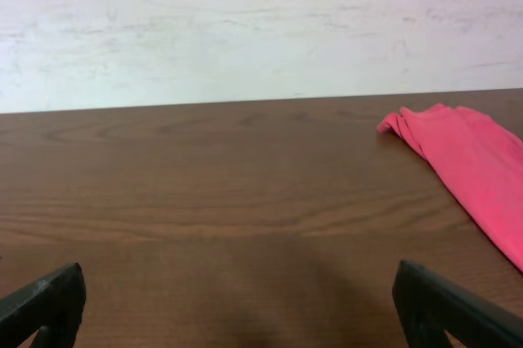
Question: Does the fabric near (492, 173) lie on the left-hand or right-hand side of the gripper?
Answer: Right.

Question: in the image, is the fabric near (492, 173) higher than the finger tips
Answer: Yes.

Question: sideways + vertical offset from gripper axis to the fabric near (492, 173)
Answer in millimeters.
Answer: 285 millimeters to the right, 74 millimeters down.

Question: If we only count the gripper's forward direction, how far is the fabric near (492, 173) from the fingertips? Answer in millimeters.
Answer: About 247 millimeters.

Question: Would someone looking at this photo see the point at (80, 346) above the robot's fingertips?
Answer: No.

